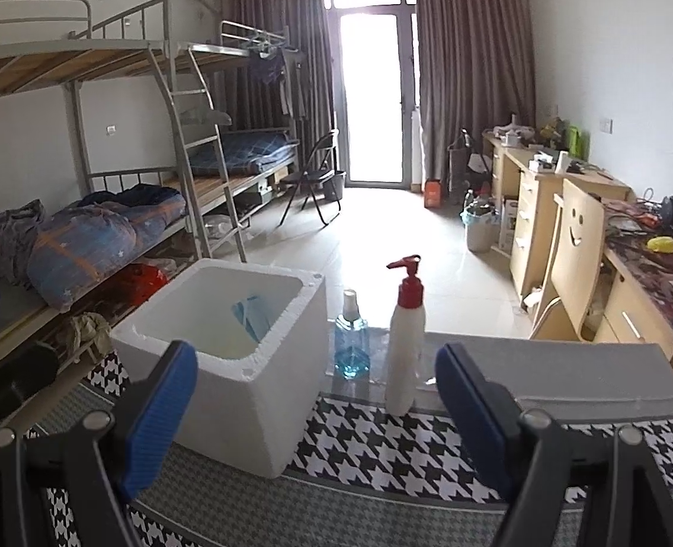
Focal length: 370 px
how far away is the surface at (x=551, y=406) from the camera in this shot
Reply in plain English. It's 39 centimetres away.
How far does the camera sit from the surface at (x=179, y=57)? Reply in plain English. About 198 centimetres from the camera.
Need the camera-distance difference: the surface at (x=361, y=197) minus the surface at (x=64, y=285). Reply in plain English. The surface at (x=361, y=197) is 258 centimetres farther back.
